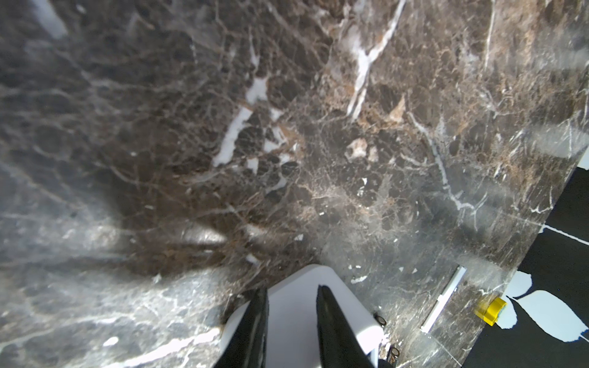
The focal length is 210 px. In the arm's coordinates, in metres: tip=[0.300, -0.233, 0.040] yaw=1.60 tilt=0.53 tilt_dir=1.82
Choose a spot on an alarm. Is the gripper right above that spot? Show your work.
Alarm: pixel (293, 318)
Going straight down, the gripper lands at: (267, 261)
Gap right in the image ≈ 0.001 m
Gap up in the image ≈ -0.010 m
Image right, in the arm's axes = (cos(yaw), sin(yaw)) = (cos(1.60), sin(1.60)) = (-0.029, 1.000)
Image up, in the arm's axes = (-sin(yaw), cos(yaw)) = (-1.000, -0.029)
Move = gap right × image right + gap up × image up = 0.001 × (-0.029, 1.000) + (-0.010) × (-1.000, -0.029) = (0.010, 0.001) m
Goal = tip + move = (0.300, -0.233) + (0.010, 0.001) = (0.310, -0.232) m
Length of the move = √(0.010² + 0.001²) = 0.010 m
Lined up (within 0.02 m)? 0.010 < 0.02, so yes
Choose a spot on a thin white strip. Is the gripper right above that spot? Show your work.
Thin white strip: pixel (443, 299)
Going straight down, the gripper lands at: (267, 261)
Gap right in the image ≈ 0.241 m
Gap up in the image ≈ -0.154 m
Image right, in the arm's axes = (cos(yaw), sin(yaw)) = (cos(1.60), sin(1.60)) = (-0.029, 1.000)
Image up, in the arm's axes = (-sin(yaw), cos(yaw)) = (-1.000, -0.029)
Move = gap right × image right + gap up × image up = 0.241 × (-0.029, 1.000) + (-0.154) × (-1.000, -0.029) = (0.147, 0.245) m
Goal = tip + move = (0.300, -0.233) + (0.147, 0.245) = (0.447, 0.012) m
Length of the move = √(0.147² + 0.245²) = 0.286 m
Lined up (within 0.02 m)? 0.286 ≥ 0.02, so no
